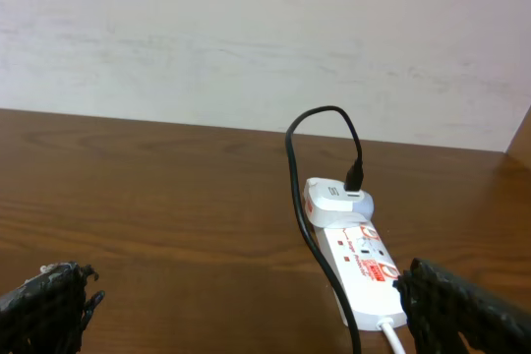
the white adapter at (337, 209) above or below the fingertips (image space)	above
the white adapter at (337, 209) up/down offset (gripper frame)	down 0.103 meters
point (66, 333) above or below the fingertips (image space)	below
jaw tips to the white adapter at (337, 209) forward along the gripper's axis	0.222 meters
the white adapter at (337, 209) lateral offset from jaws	right 0.104 meters
